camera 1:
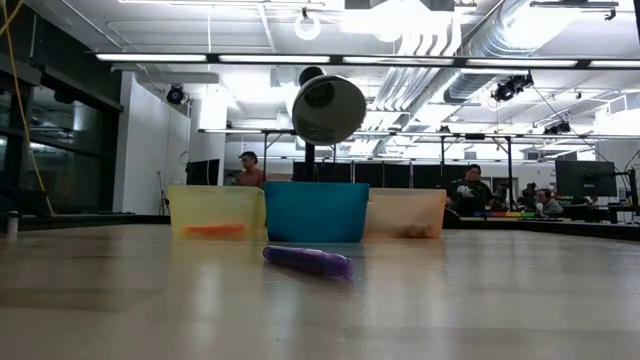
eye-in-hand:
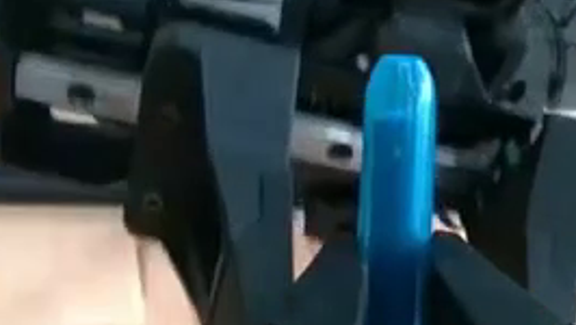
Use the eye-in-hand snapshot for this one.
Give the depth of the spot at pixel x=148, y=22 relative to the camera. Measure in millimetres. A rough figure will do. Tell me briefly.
156 mm from the camera.
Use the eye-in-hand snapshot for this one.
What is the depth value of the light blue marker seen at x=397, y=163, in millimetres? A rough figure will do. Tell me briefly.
Around 92 mm.
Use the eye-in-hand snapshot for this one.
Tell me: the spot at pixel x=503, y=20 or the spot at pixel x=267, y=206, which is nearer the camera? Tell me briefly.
The spot at pixel x=267, y=206, it seems.
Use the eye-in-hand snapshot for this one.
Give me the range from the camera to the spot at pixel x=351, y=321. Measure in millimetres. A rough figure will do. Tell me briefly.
The spot at pixel x=351, y=321 sits about 75 mm away.
